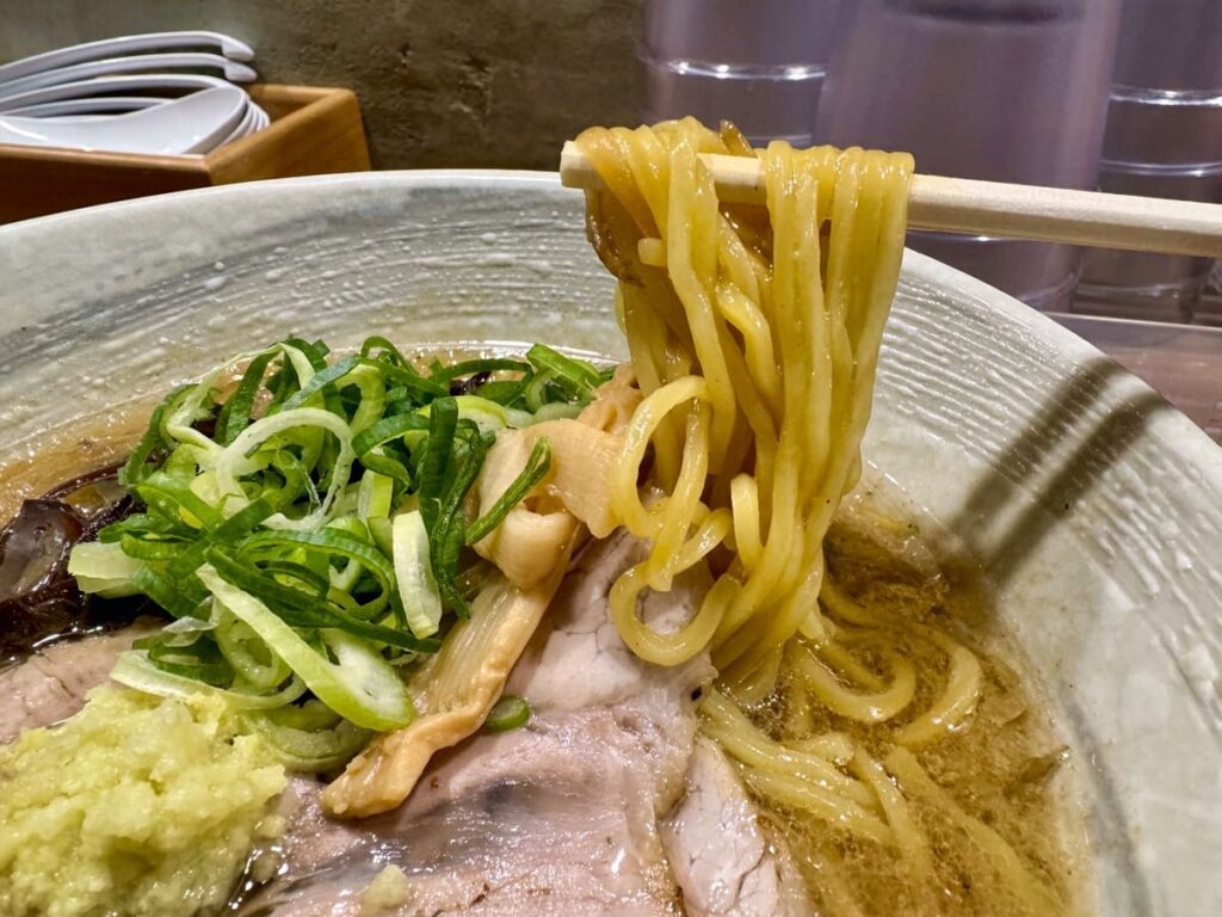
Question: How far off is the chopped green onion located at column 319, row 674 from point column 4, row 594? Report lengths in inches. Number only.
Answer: 2.1

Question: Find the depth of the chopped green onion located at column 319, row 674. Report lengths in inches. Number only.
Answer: 5.6

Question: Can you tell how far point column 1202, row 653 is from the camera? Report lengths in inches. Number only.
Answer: 5.6

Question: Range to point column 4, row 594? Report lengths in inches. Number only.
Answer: 6.5

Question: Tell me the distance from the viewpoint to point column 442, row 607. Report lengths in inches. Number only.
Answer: 6.0

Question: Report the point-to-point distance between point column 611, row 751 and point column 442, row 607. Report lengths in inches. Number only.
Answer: 1.1

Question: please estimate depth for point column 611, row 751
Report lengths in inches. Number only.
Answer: 5.8

